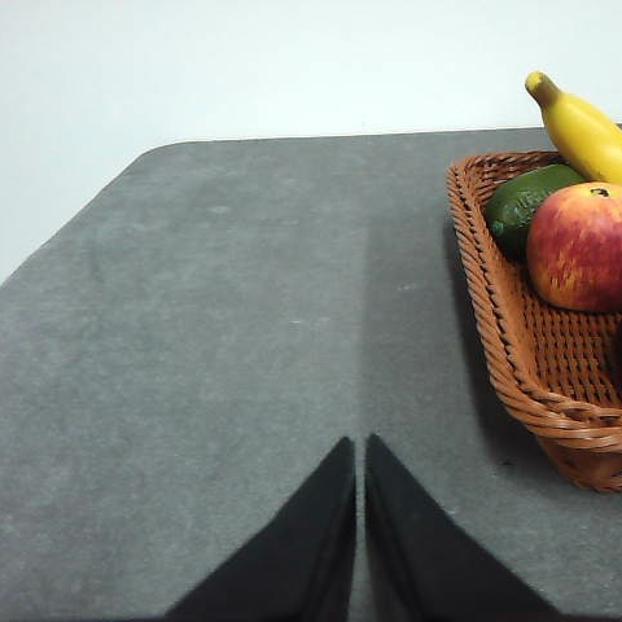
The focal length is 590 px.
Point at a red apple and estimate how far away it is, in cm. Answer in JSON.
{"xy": [594, 232], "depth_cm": 31.1}
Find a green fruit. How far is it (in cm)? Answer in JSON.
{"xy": [511, 207], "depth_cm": 38.0}
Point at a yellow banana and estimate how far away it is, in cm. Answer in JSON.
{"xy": [586, 136], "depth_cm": 38.5}
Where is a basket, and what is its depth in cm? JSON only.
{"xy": [546, 353], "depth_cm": 31.6}
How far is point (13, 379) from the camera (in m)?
0.34
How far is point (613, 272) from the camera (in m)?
0.32
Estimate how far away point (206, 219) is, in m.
0.52
